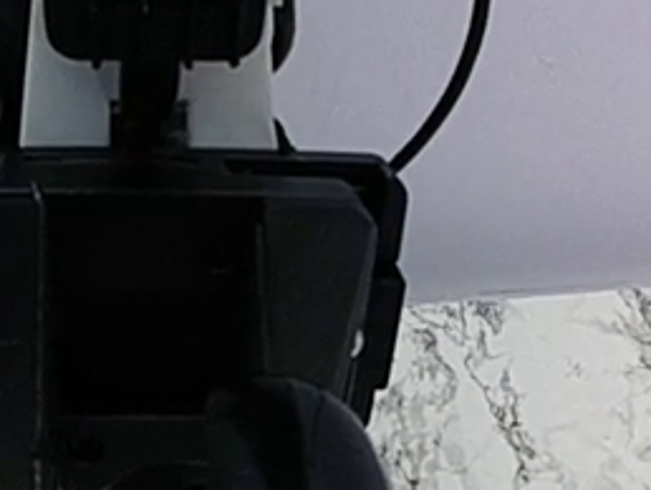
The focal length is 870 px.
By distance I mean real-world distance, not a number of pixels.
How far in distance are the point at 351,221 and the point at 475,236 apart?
557 mm

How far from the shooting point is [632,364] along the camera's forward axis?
0.571 m

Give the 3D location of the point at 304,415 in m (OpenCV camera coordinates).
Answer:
(-0.002, 0.018, 0.090)

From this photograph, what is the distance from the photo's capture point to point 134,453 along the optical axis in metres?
0.166

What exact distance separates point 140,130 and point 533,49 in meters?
0.479

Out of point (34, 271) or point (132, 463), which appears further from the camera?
point (132, 463)

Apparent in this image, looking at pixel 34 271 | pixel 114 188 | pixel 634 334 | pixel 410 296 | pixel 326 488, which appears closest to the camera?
pixel 326 488

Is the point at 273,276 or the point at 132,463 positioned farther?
the point at 132,463

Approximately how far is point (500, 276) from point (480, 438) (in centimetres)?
21.5

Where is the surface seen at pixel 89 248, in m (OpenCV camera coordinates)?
(-0.042, 0.001, 0.152)

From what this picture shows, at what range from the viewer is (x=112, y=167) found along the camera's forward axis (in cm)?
16.3

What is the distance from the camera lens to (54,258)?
0.151 metres

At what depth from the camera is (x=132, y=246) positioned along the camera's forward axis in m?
0.153

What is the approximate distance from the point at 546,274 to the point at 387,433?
24.7cm

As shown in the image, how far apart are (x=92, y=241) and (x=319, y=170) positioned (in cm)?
5.0

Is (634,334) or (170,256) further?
(634,334)

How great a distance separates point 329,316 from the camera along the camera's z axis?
0.450 feet

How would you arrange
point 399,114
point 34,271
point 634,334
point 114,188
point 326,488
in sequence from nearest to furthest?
1. point 326,488
2. point 34,271
3. point 114,188
4. point 634,334
5. point 399,114

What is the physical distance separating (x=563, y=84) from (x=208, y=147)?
1.609 feet

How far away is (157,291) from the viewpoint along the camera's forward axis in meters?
0.159

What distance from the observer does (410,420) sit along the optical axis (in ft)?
1.796

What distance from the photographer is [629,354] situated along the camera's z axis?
580 millimetres

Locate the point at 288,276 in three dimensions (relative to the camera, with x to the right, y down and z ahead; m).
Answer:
(-0.006, 0.005, 0.141)
